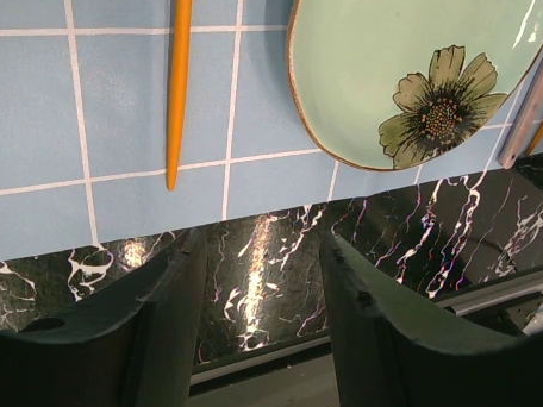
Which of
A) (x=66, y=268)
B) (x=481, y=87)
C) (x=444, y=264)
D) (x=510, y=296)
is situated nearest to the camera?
(x=66, y=268)

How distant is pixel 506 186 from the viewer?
446 millimetres

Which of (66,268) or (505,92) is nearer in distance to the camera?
(66,268)

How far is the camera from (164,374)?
0.10m

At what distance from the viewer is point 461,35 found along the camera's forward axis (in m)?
0.30

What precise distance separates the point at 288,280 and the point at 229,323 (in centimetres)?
6.0

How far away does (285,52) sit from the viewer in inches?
9.20

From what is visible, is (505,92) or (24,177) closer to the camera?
(24,177)

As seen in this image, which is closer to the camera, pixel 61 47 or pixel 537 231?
pixel 61 47

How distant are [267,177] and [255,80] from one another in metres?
0.07

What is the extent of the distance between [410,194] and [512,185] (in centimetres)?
13.5

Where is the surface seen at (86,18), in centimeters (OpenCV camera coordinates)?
(-8.4, -8.4, 20.6)

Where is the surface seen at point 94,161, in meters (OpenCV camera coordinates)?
(-0.095, -0.023, 0.249)

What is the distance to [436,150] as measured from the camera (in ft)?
1.09

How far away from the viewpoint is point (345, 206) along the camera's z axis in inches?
14.24

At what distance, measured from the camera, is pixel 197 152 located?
0.27 metres

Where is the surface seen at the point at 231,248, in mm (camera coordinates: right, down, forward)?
(-29, 32, 334)

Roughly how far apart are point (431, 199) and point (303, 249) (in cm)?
12.6

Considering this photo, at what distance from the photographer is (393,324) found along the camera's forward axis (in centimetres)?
7.7

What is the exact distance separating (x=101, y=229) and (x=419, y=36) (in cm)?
22.8

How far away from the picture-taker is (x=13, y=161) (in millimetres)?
230

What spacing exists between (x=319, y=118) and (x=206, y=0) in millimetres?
92

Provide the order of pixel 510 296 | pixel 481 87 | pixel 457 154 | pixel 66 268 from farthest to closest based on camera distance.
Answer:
pixel 510 296
pixel 457 154
pixel 481 87
pixel 66 268
